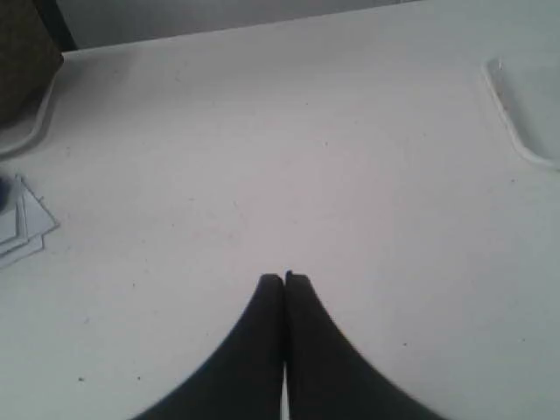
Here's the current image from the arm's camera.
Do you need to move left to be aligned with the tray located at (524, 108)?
no
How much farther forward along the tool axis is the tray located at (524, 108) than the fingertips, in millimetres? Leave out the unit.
311
